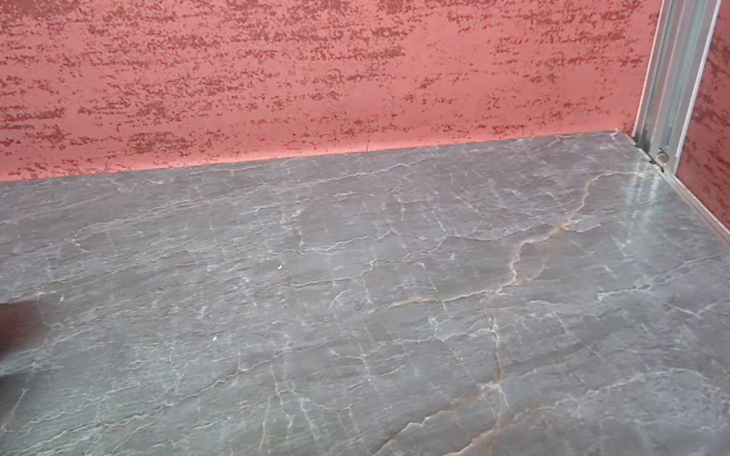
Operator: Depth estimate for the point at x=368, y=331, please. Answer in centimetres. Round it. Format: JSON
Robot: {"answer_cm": 29}
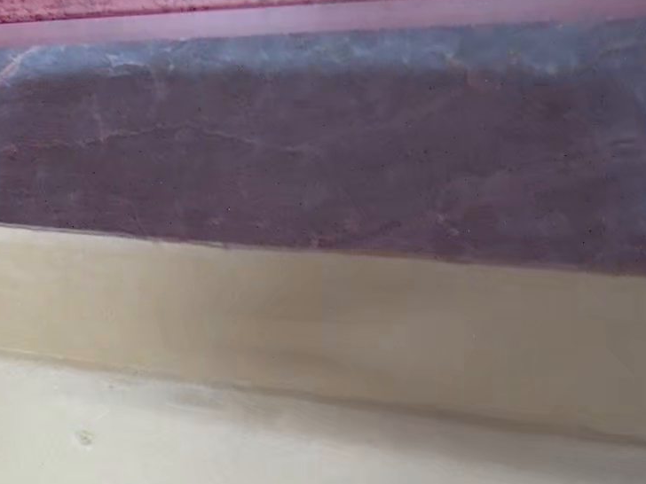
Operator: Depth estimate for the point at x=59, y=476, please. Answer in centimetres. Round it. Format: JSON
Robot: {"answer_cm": 19}
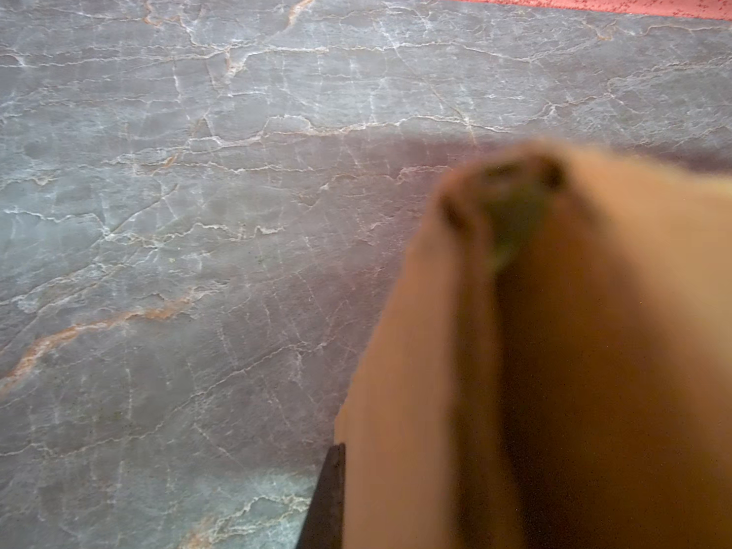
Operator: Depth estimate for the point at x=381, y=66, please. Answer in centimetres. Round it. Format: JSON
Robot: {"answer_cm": 25}
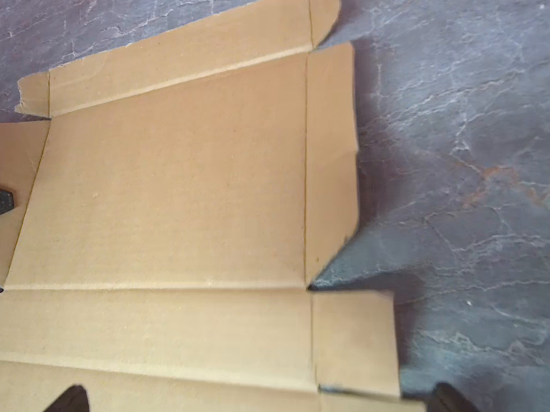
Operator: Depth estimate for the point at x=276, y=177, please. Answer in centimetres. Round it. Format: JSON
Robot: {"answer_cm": 26}
